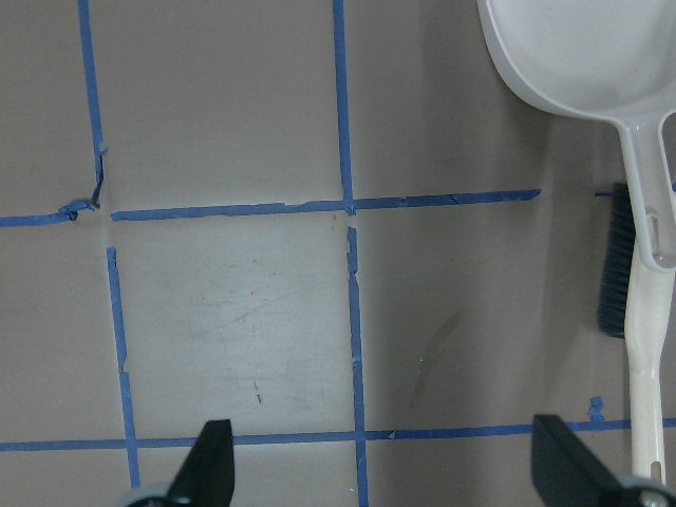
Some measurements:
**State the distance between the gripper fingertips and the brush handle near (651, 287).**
37.1 cm.

